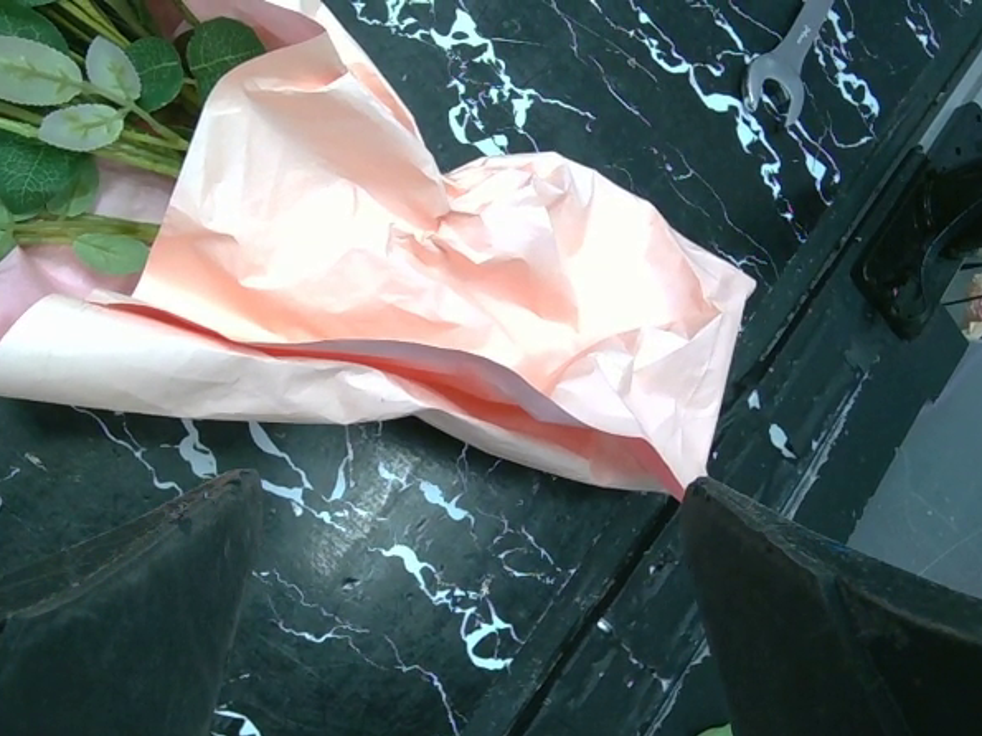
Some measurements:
Tell me whether the jaws would still fall short of the pink paper near (489,301) once pushed 29cm along their axis. Write 1 for yes and 0 for no.
0

How far should you strafe to line up with the pink paper near (489,301), in cm?
Right by 0.7cm

